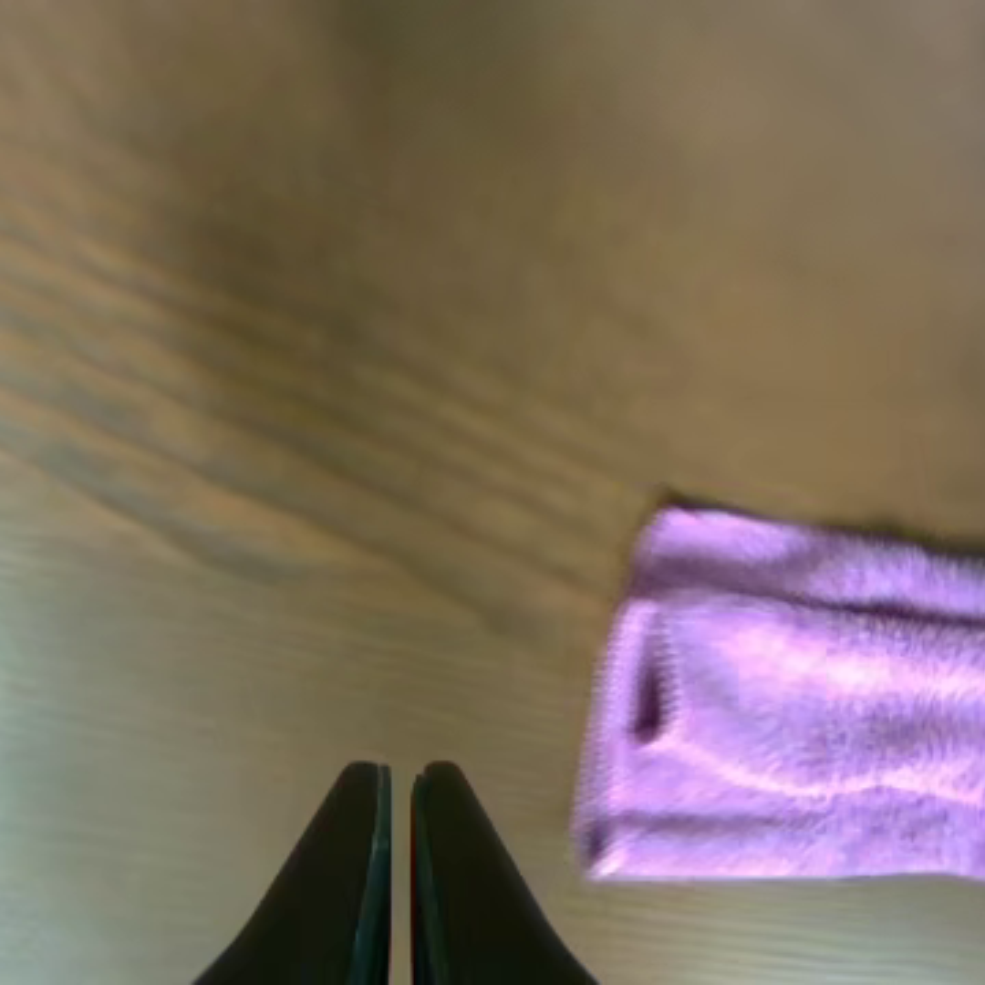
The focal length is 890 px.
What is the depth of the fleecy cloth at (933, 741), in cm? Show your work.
True size ≈ 12.0 cm
Opposite edges: (920, 871), (954, 555)
Apparent size = √((954 - 920)² + (871 - 555)²) = 318 px
Distance from the camera = focal length × true size / apparent size = 890 × 12.0 / 318 = 33.6 cm
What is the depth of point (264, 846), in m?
0.24
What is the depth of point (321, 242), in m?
0.23
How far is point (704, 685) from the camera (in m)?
0.29
